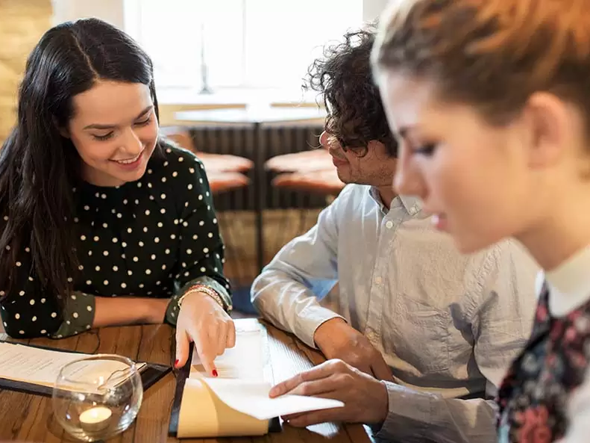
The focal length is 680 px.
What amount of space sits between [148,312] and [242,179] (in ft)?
7.06

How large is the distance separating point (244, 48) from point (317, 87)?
3285 mm

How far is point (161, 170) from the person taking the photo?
165cm

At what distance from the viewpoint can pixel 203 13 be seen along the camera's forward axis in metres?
4.46

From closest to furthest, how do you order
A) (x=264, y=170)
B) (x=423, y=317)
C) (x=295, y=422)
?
(x=295, y=422), (x=423, y=317), (x=264, y=170)

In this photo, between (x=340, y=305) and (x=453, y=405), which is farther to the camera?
(x=340, y=305)

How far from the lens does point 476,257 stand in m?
1.24

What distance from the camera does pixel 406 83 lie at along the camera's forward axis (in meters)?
0.64

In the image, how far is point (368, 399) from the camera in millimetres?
1093

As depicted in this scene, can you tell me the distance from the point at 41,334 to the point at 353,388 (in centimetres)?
67

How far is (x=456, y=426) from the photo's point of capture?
3.75 feet

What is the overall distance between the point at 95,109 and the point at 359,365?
2.44 feet

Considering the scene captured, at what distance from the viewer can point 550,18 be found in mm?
580

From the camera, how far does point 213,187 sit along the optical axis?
11.1 ft

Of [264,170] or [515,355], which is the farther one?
[264,170]

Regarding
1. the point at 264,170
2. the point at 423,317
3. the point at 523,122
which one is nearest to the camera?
the point at 523,122

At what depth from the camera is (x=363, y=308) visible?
1.44 metres

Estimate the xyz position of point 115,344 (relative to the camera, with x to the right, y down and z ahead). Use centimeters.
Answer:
(-35, 24, 133)

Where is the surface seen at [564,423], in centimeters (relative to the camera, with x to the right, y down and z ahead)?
(25, 19, 65)

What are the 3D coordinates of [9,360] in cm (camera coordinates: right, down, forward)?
(-52, 25, 124)

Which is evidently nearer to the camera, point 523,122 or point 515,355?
point 523,122

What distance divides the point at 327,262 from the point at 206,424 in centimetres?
64

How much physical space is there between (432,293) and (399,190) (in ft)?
2.17
